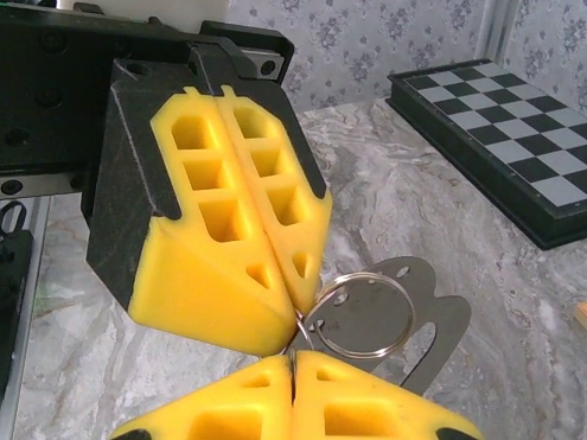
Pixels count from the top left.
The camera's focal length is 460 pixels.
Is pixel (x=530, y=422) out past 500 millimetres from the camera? No
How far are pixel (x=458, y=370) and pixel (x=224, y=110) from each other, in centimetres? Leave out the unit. 33.5
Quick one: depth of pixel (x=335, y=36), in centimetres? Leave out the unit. 71.3
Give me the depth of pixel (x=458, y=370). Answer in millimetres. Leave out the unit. 378
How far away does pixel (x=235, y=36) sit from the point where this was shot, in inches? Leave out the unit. 6.0
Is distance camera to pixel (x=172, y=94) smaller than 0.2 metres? Yes
